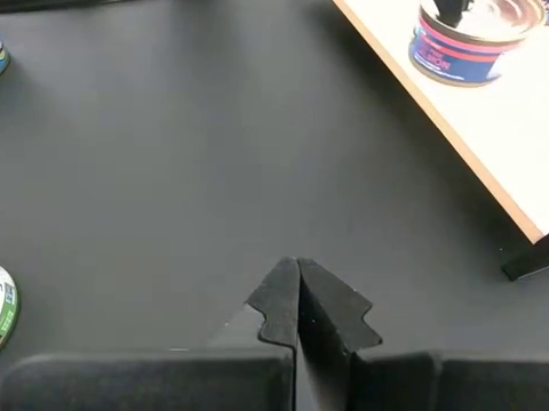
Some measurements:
the spot at column 178, row 243-to-spot at column 343, row 113 depth gap ... 7.6 cm.
the spot at column 495, row 129 compared to the spot at column 140, row 33, nearer ... The spot at column 495, row 129.
relative depth the spot at column 287, row 57 wrt the spot at column 285, row 285 ... 30.1 cm.
distance camera to the spot at column 10, row 343 ... 22.2 cm.
Euclidean the spot at column 495, row 129–the spot at column 178, row 243 ... 24.1 cm.
the spot at column 140, row 33 to the spot at column 287, row 57 dist ... 16.9 cm.
